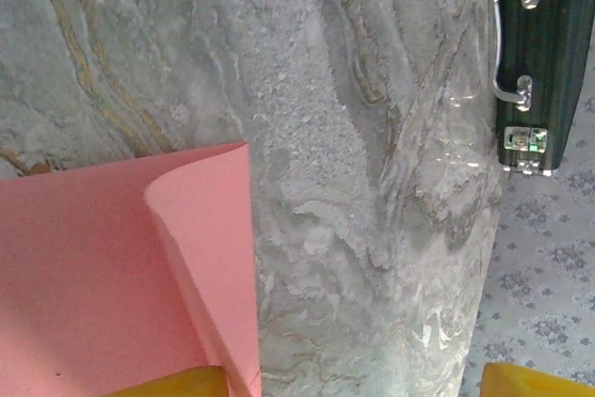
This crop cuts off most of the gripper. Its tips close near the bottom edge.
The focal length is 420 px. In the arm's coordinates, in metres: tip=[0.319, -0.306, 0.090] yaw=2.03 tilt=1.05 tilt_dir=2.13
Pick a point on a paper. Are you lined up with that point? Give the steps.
Paper: pixel (117, 264)
Going straight down, the gripper lands at: (153, 306)
Error right in the picture ≈ -0.007 m
Error up in the picture ≈ 0.017 m
Picture right, in the arm's axes = (cos(yaw), sin(yaw)) = (cos(2.03), sin(2.03)) = (-0.443, 0.896)
Picture up, in the arm's axes = (-sin(yaw), cos(yaw)) = (-0.896, -0.443)
Move = error right × picture right + error up × picture up = -0.007 × (-0.443, 0.896) + 0.017 × (-0.896, -0.443) = (-0.012, -0.014) m
New position = tip + move = (0.319, -0.306) + (-0.012, -0.014) = (0.307, -0.320) m
Distance to move = √((-0.012)² + (-0.014)²) = 0.018 m
Lined up (within 0.02 m)? 0.018 < 0.02, so yes
